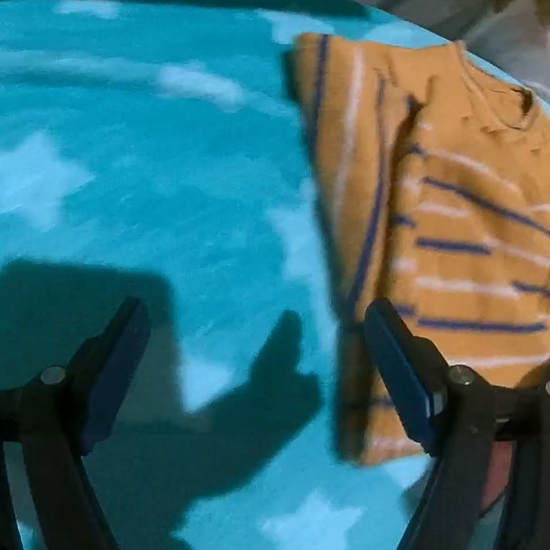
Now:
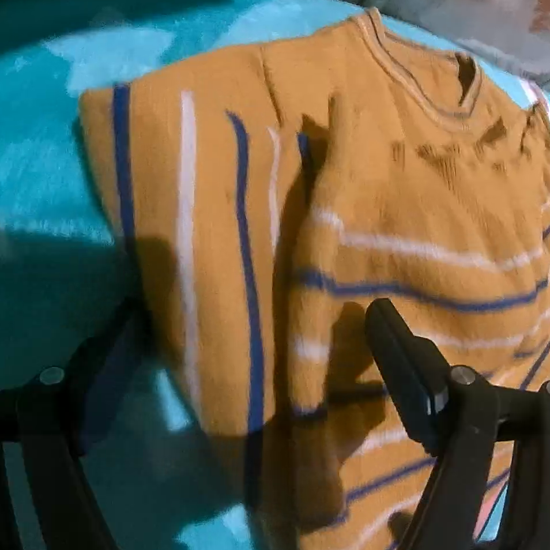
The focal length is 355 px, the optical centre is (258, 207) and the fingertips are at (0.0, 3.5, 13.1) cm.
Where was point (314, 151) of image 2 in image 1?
[416, 109]
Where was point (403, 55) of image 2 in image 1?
[477, 76]
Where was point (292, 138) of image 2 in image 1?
[404, 98]
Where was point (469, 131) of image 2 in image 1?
[521, 134]
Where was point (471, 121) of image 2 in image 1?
[526, 133]
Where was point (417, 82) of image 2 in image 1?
[486, 95]
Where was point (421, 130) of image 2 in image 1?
[484, 120]
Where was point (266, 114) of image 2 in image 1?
[388, 84]
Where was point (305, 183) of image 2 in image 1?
[409, 122]
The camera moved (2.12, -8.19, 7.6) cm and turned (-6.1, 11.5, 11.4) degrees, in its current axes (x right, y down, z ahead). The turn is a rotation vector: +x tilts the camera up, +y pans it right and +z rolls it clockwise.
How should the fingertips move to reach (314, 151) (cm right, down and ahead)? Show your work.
Match in image 1: (416, 109)
Lens distortion: too large to triangulate
Depth by eye ≈ 14.8 cm
Right of the camera = (x - centre x) * depth / focal length = (314 - 258) * 14.8 / 355 = 2.3 cm
Down from the camera = (y - centre y) * depth / focal length = (151 - 207) * 14.8 / 355 = -2.3 cm
From the fingertips = (right, down, depth) - fingertips = (2.3, -2.3, 14.8) - (0.0, 3.5, 13.1) = (2.3, -5.8, 1.7) cm
Between the fingers? no
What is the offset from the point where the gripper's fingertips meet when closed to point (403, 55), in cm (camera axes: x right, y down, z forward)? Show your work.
Match in image 1: (477, 76)
Lens distortion: too large to triangulate
Depth by eye ≈ 21.4 cm
Right of the camera ≈ 10.0 cm
Down from the camera ≈ -10.5 cm
From the fingertips = (right, down, depth) - fingertips = (10.0, -10.5, 21.4) - (0.0, 3.5, 13.1) = (10.0, -14.0, 8.3) cm
Between the fingers? no
